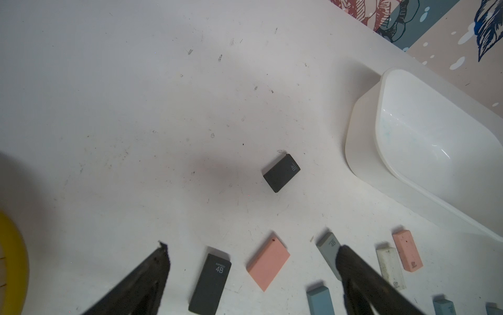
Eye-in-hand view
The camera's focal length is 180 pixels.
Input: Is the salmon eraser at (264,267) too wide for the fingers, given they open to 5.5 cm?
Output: No.
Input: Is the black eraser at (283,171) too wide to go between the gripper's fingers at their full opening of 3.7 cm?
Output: No.
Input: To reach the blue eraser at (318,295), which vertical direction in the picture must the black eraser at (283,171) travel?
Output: Down.
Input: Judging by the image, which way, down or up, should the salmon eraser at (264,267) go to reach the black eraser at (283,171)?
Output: Up.
